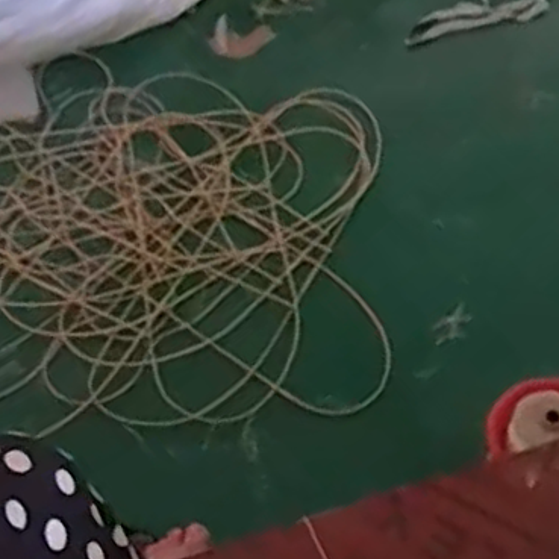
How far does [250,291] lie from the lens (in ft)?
5.407

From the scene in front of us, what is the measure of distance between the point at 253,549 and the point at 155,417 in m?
0.869

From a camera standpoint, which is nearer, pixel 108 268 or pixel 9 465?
pixel 9 465

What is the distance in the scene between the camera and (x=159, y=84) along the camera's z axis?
1971 mm

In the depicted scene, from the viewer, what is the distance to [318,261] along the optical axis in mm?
1683

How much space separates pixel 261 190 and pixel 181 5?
0.637 meters

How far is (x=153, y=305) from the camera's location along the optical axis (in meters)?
1.622

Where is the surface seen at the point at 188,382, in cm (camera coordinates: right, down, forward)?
(-14.8, 16.8, 152.5)

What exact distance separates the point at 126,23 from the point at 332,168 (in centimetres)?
65.4

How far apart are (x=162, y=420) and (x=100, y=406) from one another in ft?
0.336

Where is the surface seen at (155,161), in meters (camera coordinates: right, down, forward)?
(-0.244, -0.231, 1.844)

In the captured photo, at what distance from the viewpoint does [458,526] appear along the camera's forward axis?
644mm

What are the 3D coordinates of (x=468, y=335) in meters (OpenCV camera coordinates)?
(0.311, 0.093, 1.581)

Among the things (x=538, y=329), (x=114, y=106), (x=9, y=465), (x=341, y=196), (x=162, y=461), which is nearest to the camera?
(x=9, y=465)

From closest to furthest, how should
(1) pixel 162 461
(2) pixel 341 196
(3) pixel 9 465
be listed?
(3) pixel 9 465, (1) pixel 162 461, (2) pixel 341 196

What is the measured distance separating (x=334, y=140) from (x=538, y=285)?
19.22 inches

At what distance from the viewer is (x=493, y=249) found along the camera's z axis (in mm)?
1696

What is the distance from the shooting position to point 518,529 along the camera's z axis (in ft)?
2.101

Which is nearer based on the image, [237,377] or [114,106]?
[237,377]

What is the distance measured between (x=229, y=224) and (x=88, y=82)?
1.864 ft

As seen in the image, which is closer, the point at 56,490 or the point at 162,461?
the point at 56,490

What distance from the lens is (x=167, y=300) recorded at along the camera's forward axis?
5.351 ft

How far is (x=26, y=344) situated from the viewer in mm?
1572
